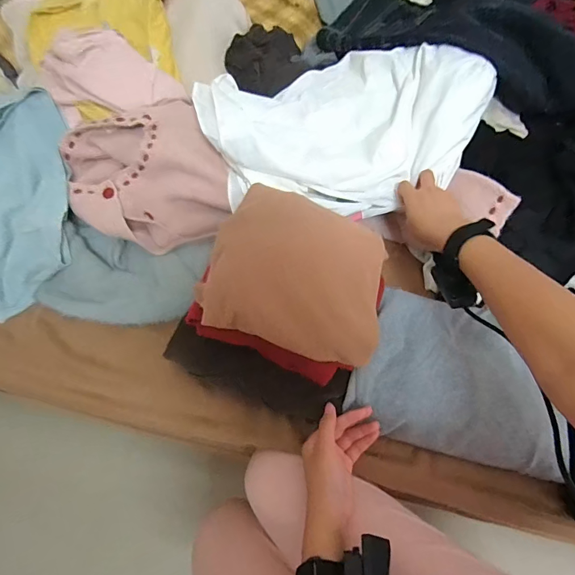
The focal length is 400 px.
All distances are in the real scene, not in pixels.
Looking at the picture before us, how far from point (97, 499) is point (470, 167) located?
4.123ft

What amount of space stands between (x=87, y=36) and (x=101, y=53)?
32 mm

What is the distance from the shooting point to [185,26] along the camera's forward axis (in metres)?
0.706

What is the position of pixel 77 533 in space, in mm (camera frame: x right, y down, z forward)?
(-573, 676, 1100)

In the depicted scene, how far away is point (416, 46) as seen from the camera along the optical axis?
64.9 cm

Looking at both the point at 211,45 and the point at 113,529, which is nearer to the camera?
the point at 211,45

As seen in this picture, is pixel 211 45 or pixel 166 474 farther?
pixel 166 474

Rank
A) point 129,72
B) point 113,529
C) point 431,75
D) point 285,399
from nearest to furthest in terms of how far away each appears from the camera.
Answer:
point 285,399
point 431,75
point 129,72
point 113,529

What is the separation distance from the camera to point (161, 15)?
0.679 metres

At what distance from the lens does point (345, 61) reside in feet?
2.362

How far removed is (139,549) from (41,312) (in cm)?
86.1

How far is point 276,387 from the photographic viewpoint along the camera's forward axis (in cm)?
50.9

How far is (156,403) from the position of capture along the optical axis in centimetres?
56.0

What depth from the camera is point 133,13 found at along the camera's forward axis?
68.2 centimetres

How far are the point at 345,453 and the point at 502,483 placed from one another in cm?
19.5

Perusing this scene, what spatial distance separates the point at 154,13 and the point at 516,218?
65.5 cm

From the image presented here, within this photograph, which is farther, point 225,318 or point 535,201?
point 535,201

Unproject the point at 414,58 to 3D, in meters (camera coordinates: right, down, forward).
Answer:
(0.203, -0.364, 0.638)

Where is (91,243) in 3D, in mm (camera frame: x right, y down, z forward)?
(-304, -68, 644)

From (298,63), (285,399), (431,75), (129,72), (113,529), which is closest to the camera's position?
(285,399)

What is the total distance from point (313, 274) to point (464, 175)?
0.323m

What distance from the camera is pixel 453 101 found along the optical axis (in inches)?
23.03

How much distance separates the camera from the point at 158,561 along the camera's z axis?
112.2cm
